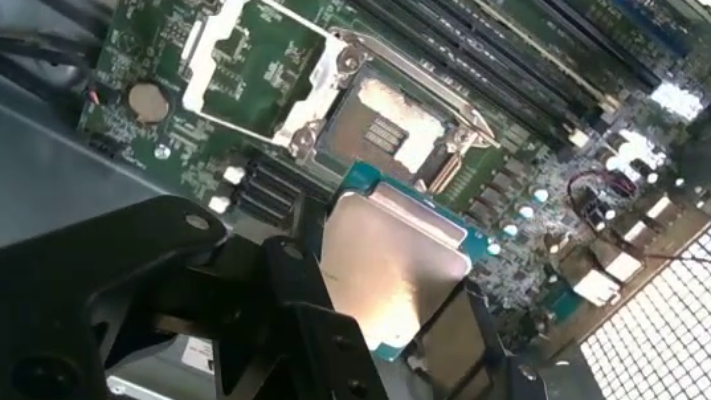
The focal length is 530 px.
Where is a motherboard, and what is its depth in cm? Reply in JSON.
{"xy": [489, 82], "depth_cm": 26.8}
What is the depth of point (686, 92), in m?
0.27
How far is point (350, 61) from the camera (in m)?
0.26
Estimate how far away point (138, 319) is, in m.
0.10
